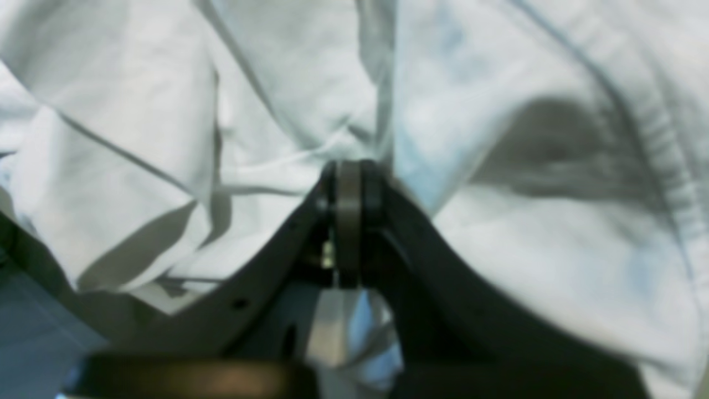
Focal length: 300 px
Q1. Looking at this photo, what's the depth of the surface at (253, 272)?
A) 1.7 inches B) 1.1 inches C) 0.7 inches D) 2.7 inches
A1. D

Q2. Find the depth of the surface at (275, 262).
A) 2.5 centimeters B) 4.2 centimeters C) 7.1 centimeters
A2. C

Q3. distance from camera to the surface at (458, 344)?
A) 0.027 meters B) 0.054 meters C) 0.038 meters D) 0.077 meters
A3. B

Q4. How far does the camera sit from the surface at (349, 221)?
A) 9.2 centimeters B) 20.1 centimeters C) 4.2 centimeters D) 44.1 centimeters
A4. A

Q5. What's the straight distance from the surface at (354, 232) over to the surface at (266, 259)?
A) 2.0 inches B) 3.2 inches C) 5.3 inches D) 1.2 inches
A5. D

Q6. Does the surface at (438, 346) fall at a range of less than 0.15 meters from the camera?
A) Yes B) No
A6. A

